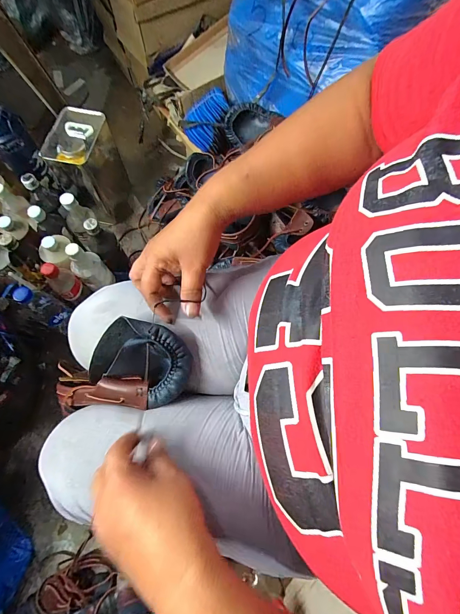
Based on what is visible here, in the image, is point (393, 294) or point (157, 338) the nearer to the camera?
point (393, 294)

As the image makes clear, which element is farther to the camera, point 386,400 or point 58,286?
point 58,286

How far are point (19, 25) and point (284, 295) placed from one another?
1.456m

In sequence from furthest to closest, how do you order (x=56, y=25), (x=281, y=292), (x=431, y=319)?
(x=56, y=25) > (x=281, y=292) > (x=431, y=319)

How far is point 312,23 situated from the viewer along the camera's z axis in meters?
0.474

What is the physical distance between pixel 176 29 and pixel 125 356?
2.986ft

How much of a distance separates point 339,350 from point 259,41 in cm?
65.4

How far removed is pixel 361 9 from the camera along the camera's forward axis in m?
0.415

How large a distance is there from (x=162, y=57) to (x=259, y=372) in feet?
3.106

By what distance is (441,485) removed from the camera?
4.72 inches

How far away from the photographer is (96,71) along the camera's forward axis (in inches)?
44.78

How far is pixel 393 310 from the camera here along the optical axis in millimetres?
145

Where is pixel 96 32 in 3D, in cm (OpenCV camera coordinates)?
(-45.8, -93.9, 105.0)

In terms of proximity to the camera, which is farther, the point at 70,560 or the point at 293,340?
the point at 70,560

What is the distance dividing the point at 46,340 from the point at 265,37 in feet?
2.631

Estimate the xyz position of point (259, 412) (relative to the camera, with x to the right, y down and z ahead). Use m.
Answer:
(0.023, 0.082, 0.234)

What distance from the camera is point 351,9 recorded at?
0.417 metres

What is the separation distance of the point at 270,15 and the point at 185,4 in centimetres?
36.4

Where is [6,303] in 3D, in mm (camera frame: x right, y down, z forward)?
(-462, -6, 632)

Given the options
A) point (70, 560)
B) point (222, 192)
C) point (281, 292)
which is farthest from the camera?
point (70, 560)

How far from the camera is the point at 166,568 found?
0.200 m

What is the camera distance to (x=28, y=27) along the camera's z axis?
104.7cm

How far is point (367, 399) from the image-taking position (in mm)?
147
